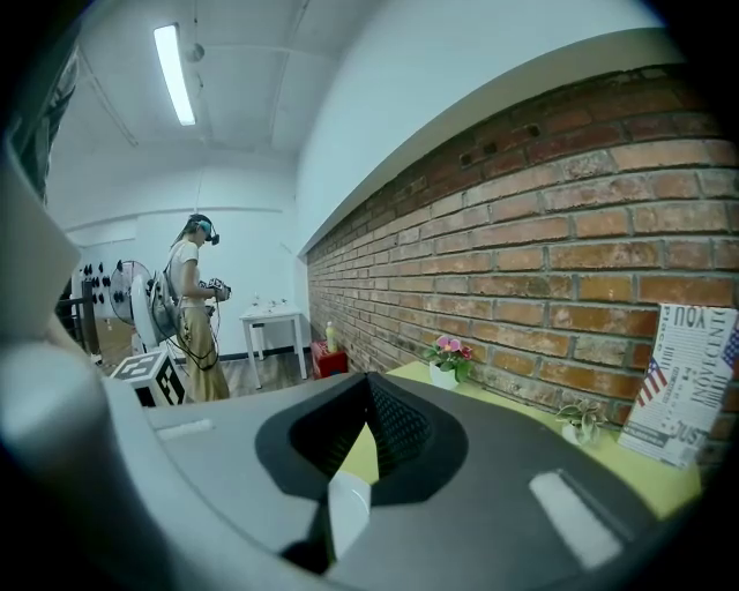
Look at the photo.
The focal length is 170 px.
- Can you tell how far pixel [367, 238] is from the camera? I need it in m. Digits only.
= 0.88
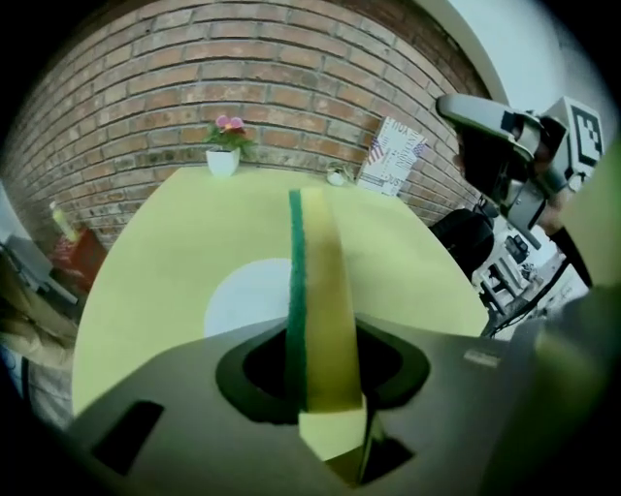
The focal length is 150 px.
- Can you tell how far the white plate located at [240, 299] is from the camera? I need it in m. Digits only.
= 0.15
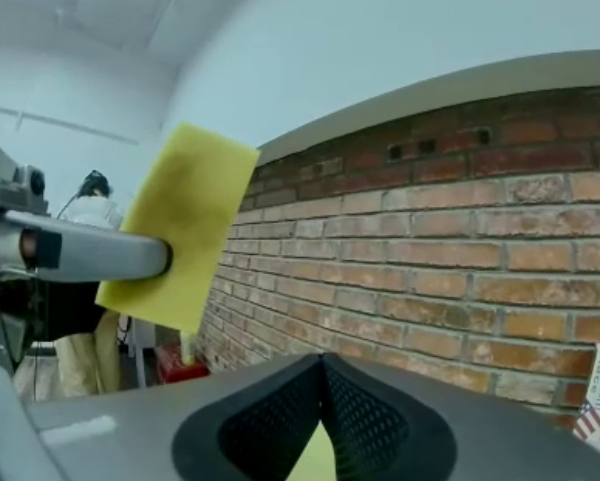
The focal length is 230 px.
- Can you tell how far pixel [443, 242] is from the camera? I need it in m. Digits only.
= 0.40
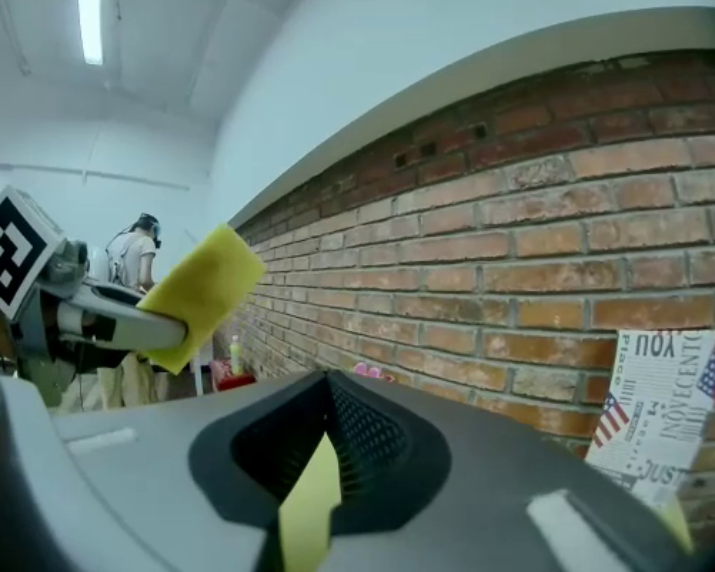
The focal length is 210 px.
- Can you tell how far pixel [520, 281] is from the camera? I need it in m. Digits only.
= 0.33
